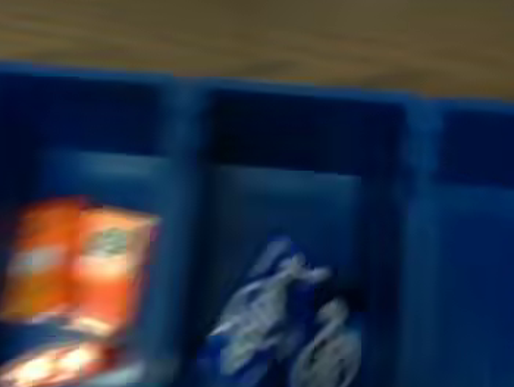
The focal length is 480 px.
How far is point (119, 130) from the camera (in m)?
0.246
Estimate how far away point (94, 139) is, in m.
0.259
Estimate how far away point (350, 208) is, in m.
0.265
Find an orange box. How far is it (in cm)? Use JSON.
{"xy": [38, 284], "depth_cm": 23.9}
